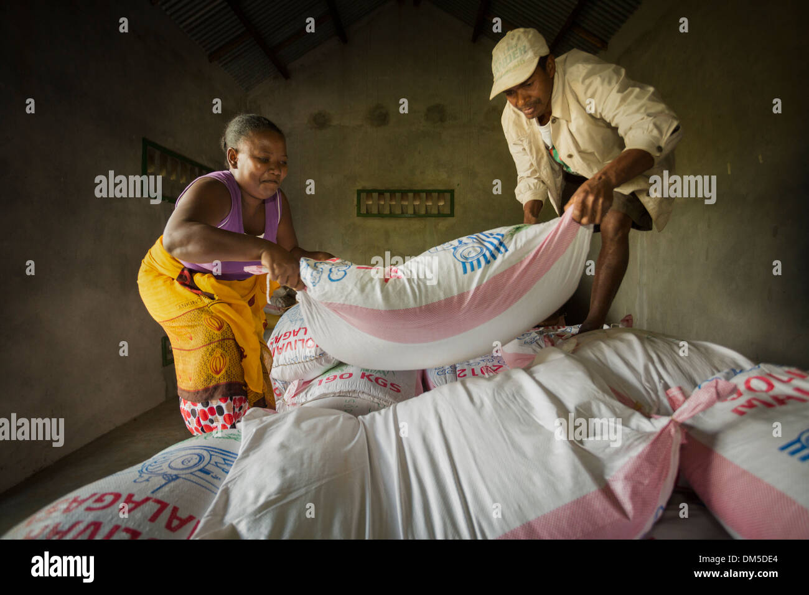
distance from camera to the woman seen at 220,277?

158.2 centimeters.

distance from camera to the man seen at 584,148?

175.7 centimeters.

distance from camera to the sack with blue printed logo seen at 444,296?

116.6 centimeters.

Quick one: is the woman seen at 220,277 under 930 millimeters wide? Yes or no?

Yes.

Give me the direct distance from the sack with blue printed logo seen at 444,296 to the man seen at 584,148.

97.0 centimeters.

